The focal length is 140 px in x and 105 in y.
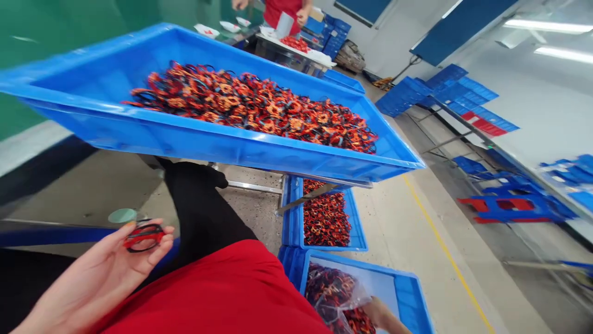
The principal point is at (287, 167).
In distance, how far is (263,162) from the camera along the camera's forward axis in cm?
30.1

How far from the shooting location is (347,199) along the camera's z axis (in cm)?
98.2

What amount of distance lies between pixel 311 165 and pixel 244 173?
90.0 centimetres

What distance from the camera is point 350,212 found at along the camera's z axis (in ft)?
3.08

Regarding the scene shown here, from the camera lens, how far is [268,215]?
961mm

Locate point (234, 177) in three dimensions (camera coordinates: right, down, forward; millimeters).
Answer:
(-412, 101, 1129)

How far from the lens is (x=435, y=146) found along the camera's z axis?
3.28 m

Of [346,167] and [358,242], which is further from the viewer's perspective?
[358,242]

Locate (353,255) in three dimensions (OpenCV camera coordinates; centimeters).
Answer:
(45.0, 78.2, 98.3)

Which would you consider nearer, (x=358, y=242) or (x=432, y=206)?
(x=358, y=242)

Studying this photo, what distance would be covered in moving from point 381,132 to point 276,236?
92.0cm

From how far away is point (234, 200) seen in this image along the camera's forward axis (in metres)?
0.95

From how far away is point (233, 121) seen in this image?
0.35 meters

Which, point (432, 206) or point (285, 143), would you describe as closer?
point (285, 143)

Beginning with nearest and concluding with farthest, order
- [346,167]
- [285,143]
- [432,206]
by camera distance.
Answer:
[285,143], [346,167], [432,206]

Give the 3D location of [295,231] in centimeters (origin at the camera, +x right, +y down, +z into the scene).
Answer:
(4.4, 44.6, 77.6)

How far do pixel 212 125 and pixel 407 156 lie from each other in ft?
1.34

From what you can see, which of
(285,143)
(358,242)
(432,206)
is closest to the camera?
(285,143)

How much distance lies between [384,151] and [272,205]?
821mm

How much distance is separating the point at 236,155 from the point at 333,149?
0.577 feet

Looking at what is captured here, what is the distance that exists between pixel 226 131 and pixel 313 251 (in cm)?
73.6

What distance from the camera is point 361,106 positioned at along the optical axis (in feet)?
1.66

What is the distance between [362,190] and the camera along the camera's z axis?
1407mm
